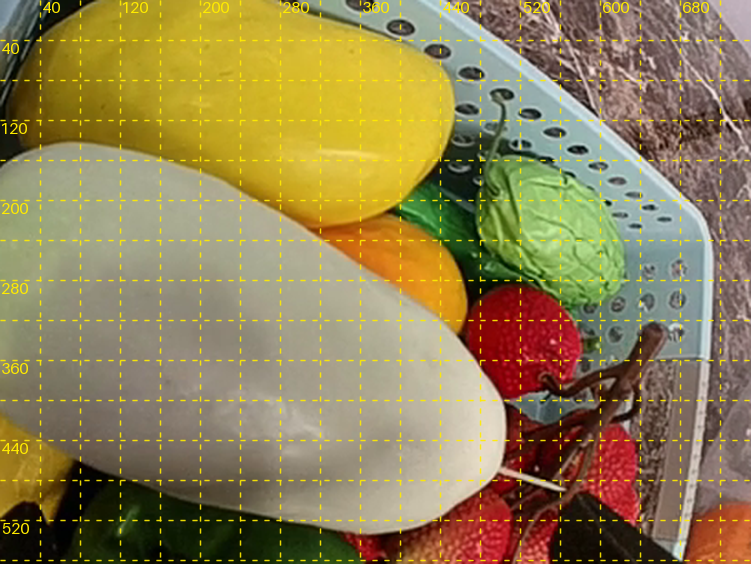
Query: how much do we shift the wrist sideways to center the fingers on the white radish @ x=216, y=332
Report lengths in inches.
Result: For the white radish @ x=216, y=332: 0.5 inches to the left.
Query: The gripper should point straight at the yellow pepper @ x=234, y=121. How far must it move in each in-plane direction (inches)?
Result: Adjust 0.6 inches to the left and 1.9 inches up.
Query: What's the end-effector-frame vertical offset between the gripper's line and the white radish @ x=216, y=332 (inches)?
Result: Shift 1.3 inches up to line up.
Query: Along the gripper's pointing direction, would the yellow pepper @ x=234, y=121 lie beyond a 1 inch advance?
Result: Yes
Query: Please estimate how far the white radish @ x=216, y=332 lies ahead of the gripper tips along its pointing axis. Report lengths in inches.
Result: Still 0.4 inches.
